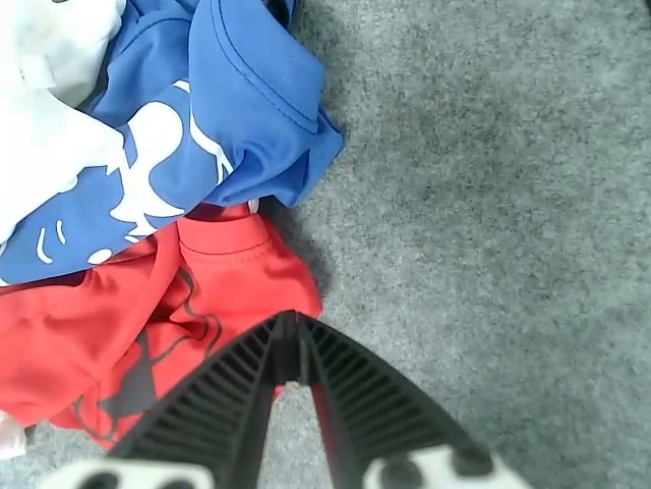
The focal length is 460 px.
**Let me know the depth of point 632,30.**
8.9 in

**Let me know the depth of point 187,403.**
3.7 in

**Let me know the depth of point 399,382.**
3.9 in

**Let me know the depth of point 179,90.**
8.2 in

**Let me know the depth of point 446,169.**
9.4 in

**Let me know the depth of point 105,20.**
8.9 in

